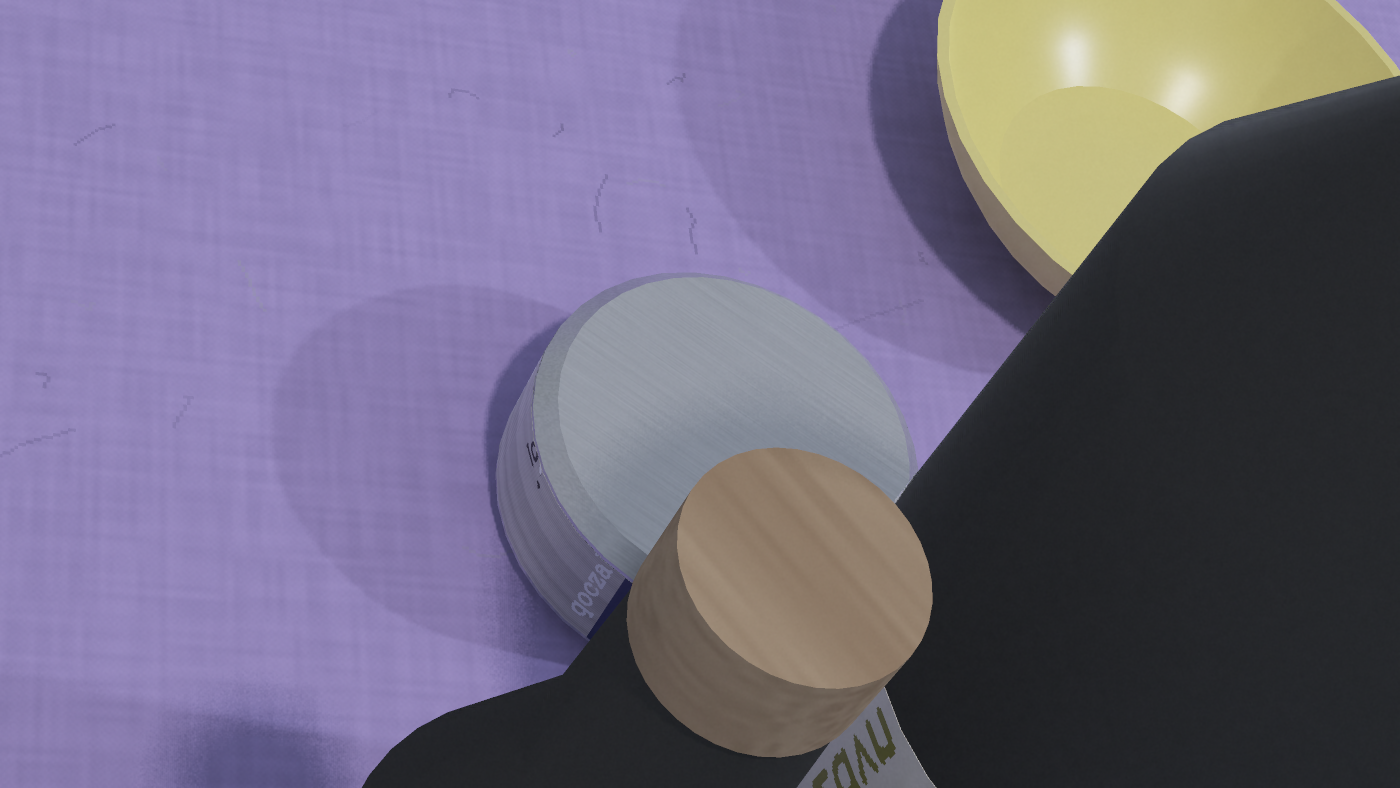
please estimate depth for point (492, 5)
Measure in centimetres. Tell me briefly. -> From the lens, point (492, 5) is about 64.2 centimeters away.
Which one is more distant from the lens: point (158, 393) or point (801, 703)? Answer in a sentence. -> Of point (158, 393) and point (801, 703), the one with the larger depth is point (158, 393).
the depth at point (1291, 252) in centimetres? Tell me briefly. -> The camera's distance to point (1291, 252) comes out to 31.4 centimeters.
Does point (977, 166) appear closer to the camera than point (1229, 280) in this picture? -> no
